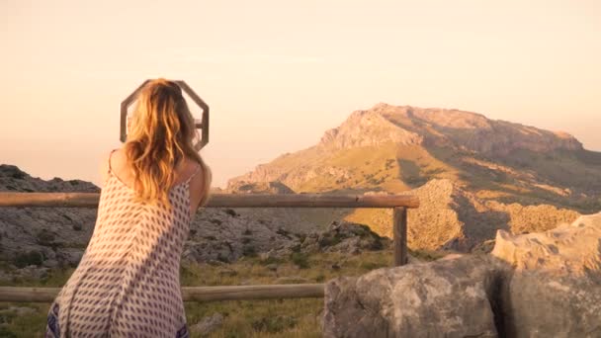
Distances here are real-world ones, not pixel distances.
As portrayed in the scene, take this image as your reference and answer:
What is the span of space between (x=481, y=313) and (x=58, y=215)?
25.6m

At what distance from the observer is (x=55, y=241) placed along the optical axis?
23438 mm

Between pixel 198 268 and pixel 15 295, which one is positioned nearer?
pixel 15 295

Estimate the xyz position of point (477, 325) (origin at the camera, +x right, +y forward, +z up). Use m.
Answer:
(1.42, 5.02, -1.26)

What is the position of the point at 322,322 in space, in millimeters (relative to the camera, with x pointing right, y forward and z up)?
(194, 5457, -1342)

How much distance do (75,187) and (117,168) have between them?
108 feet

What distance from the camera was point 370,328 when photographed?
5203 mm

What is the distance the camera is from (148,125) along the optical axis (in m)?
2.88

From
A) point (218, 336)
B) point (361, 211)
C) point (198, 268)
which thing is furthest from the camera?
point (361, 211)

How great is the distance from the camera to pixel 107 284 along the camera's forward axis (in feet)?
9.13

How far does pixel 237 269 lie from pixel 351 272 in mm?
3671

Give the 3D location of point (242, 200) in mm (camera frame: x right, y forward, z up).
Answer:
(-641, 6930, -345)

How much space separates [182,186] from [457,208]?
51.4m

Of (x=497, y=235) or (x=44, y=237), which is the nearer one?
(x=497, y=235)

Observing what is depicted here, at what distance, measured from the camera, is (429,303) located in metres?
5.05

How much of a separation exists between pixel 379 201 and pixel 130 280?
4.50m

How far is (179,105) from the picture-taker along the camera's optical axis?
2.93 m

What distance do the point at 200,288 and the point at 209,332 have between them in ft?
6.66

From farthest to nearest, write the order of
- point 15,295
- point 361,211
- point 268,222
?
point 361,211 > point 268,222 > point 15,295

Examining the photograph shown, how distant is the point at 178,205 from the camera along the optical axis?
3.01 metres

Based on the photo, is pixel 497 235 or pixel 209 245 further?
pixel 209 245

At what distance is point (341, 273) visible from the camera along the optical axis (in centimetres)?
1773

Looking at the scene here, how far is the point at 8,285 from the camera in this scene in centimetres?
1452
